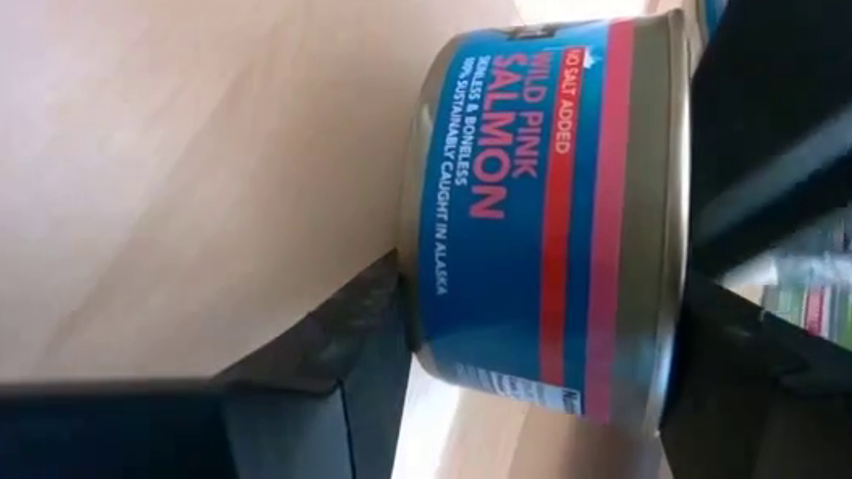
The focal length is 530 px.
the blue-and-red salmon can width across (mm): 42
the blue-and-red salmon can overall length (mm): 64
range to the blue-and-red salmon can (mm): 77
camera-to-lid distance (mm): 72
